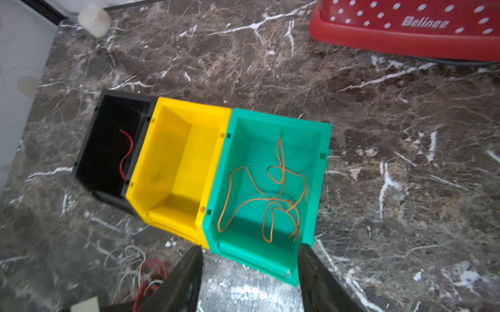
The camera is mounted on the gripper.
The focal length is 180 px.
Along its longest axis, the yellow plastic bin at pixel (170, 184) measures 182 millimeters.
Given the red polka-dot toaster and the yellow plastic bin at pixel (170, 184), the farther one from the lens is the yellow plastic bin.
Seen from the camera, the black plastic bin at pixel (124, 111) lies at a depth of 328 millimeters.
